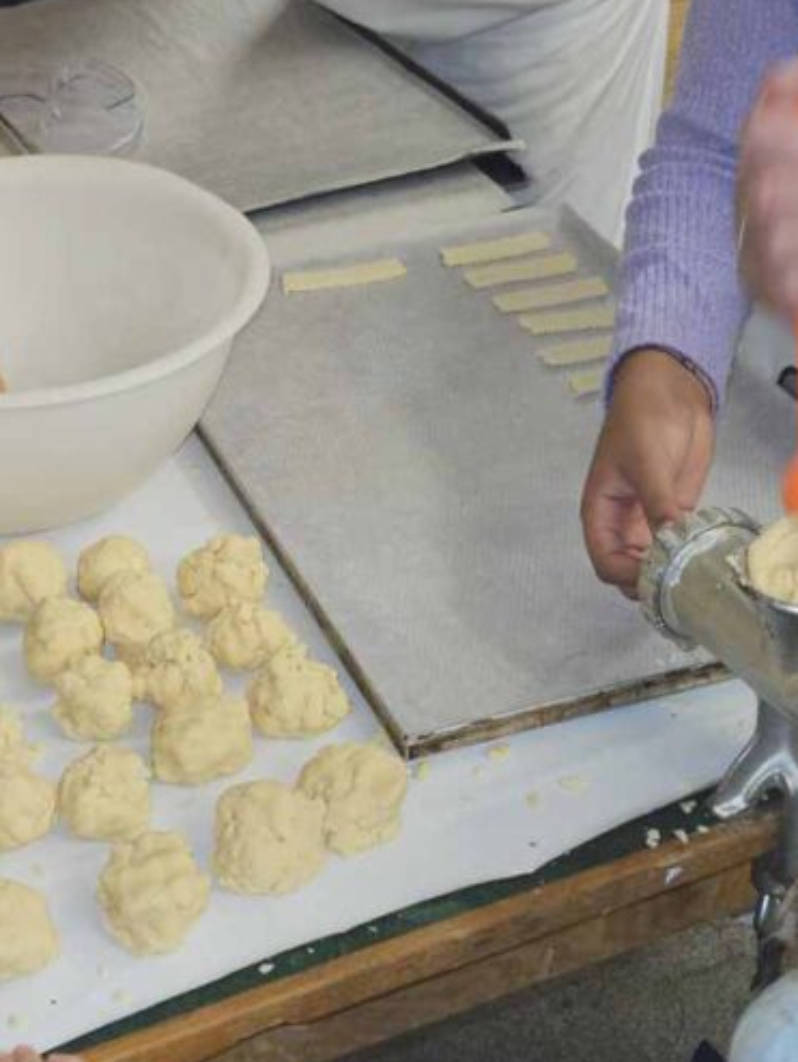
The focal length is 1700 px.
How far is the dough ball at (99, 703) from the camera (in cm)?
98.6
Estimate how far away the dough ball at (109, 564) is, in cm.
108.8
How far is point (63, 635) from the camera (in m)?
1.023
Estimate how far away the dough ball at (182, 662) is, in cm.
100.5
